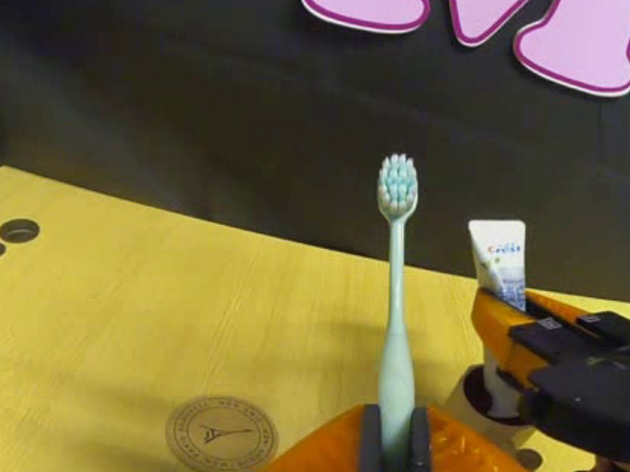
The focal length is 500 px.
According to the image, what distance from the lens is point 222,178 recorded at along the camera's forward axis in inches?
22.46

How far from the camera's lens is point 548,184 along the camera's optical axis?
0.51m

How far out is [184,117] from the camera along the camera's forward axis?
0.51 meters

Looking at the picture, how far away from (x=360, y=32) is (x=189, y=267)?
34.1cm

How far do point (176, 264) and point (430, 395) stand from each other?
1.037ft

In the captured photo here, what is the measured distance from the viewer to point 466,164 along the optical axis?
0.52m

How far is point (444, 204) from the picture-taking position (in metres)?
0.56

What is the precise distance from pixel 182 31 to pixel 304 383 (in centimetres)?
40.0

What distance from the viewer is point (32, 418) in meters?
0.32

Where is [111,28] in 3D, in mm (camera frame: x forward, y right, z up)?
(436, -223, 237)

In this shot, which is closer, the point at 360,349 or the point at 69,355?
the point at 69,355

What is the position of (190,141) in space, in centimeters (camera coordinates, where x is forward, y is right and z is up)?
(53.6, -14.5, 11.9)

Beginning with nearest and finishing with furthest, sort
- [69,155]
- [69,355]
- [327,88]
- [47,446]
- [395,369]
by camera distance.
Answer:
[395,369] → [47,446] → [69,355] → [327,88] → [69,155]

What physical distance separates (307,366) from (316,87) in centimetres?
31.2

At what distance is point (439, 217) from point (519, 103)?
0.609ft

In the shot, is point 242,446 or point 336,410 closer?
point 242,446

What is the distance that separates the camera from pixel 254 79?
47.4 cm

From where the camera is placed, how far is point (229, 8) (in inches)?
16.52

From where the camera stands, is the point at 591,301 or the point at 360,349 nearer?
the point at 360,349

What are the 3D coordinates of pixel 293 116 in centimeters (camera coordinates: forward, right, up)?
(49.9, -2.5, 14.2)

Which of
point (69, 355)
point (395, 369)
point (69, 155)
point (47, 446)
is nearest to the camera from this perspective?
point (395, 369)

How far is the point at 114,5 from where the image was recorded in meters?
0.42

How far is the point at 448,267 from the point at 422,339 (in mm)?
156
